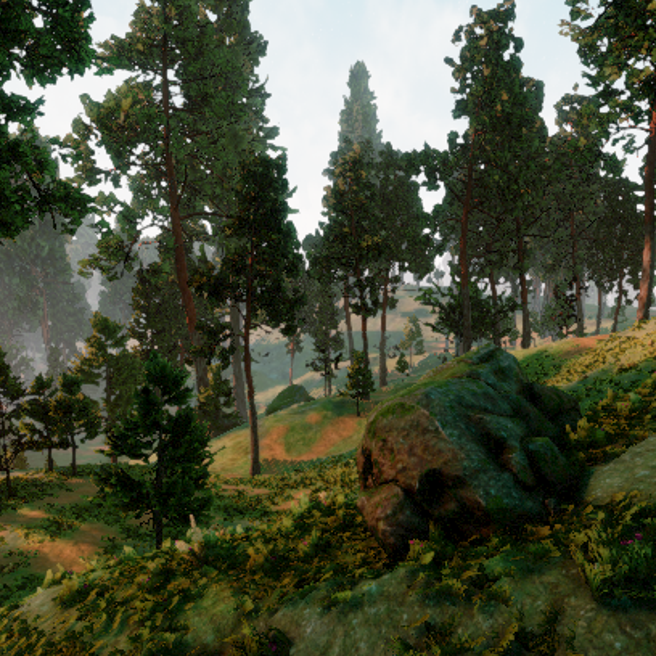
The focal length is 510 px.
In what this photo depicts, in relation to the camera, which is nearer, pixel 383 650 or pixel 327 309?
pixel 383 650

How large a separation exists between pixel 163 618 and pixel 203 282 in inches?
1276

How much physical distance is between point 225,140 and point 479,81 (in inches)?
1308

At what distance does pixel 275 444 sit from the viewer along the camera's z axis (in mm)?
44320

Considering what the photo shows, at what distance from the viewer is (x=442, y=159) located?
53335 mm

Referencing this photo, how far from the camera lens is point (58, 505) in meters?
26.3

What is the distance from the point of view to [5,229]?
26.7m

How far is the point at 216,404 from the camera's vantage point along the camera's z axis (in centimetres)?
5754

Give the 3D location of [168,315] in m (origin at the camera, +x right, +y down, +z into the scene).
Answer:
(-20.59, -1.26, 69.81)

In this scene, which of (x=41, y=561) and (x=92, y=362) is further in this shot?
(x=92, y=362)

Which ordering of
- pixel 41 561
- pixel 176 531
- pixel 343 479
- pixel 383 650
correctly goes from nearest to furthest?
pixel 383 650
pixel 41 561
pixel 176 531
pixel 343 479

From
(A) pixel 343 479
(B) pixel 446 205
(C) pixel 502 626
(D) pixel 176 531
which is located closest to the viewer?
(C) pixel 502 626

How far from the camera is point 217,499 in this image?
102 ft

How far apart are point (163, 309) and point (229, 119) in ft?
78.2

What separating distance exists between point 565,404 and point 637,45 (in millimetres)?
28102

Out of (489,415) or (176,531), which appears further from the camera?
(176,531)

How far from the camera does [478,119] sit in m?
48.4

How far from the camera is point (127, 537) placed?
24.0 meters

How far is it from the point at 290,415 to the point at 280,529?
40.1 m

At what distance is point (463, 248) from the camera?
52.2 metres

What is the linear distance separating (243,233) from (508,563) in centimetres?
3911

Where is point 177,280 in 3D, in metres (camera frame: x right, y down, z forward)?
(-19.13, -5.82, 69.44)

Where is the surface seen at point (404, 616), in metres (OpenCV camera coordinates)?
(0.82, 3.08, 5.18)
